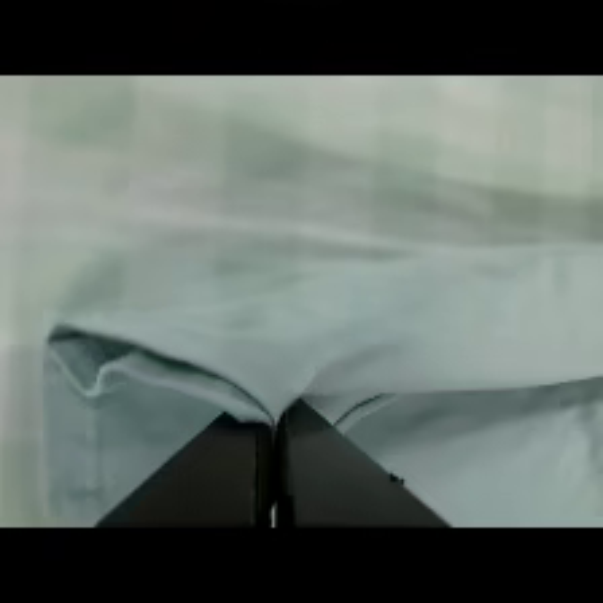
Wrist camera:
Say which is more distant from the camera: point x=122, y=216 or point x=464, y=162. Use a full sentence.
From the camera's viewpoint, the farther of point x=122, y=216 and point x=464, y=162 is point x=464, y=162.
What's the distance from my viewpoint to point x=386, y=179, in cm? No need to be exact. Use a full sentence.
Relative to the camera, point x=386, y=179 sits at a depth of 32cm.
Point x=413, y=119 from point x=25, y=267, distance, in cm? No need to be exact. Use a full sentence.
Going straight from point x=413, y=119 to point x=25, y=267 covers 20cm.
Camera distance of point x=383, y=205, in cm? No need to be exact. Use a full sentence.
Relative to the camera, point x=383, y=205 sits at a depth of 32cm.
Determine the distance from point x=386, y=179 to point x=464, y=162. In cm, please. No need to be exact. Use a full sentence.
The Euclidean distance from point x=386, y=179 to point x=464, y=162 measures 5cm.
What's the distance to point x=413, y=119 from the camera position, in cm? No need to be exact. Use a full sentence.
From the lens, point x=413, y=119 is about 33cm away.
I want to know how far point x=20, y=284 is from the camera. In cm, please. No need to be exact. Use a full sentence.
Point x=20, y=284 has a depth from the camera of 24cm.
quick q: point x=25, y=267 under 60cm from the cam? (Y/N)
Y
